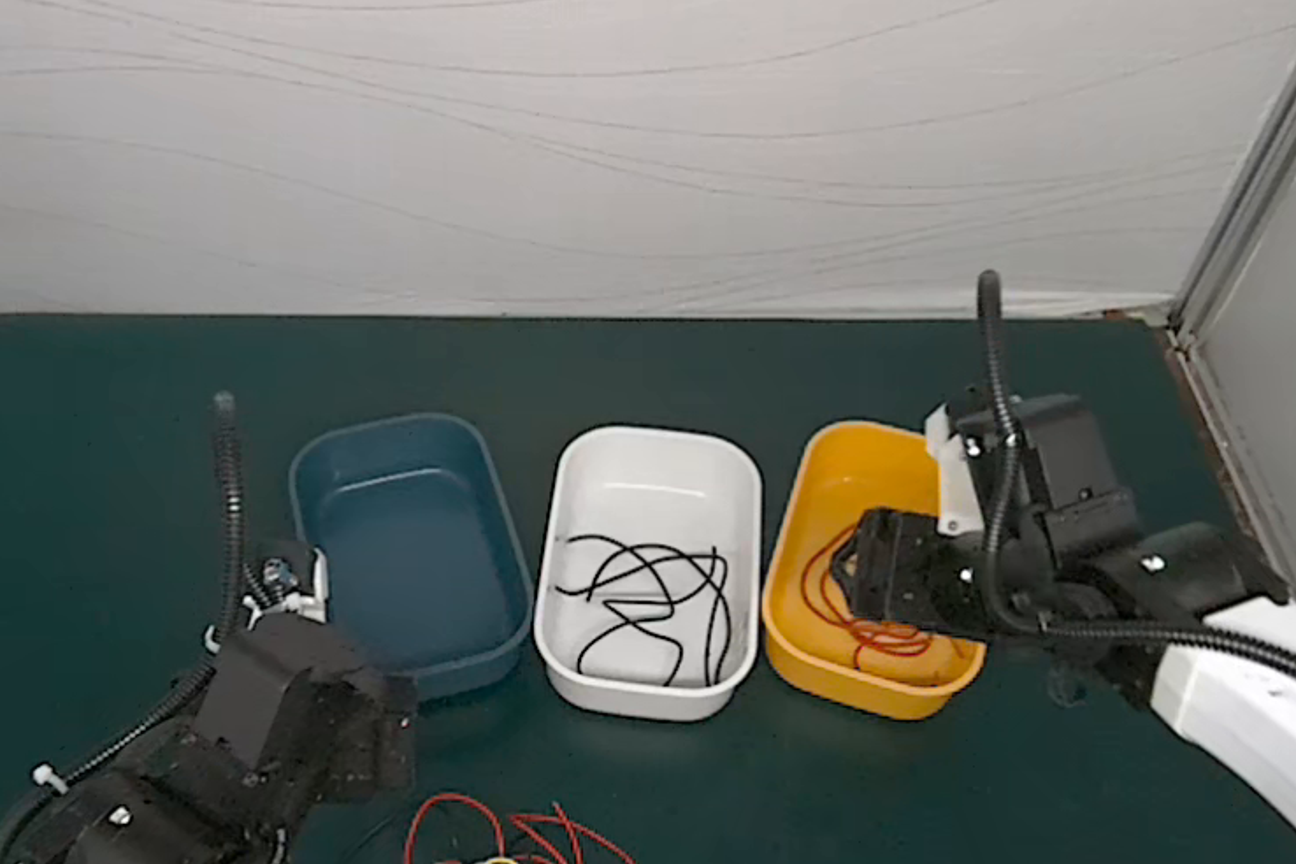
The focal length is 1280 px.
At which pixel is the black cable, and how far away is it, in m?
(641, 585), 1.042 m
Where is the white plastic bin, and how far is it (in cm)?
(647, 557), 105.1 cm
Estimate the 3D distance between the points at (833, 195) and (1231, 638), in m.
0.721
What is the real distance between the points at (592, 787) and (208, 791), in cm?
41.2
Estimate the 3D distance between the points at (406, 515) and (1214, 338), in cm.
81.5
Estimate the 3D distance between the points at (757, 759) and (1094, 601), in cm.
41.7
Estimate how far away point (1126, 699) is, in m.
0.582
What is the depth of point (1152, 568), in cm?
58.2
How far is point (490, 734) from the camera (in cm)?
96.9
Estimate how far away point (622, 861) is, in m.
0.893
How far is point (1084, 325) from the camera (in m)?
1.260
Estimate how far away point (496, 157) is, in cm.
112.5
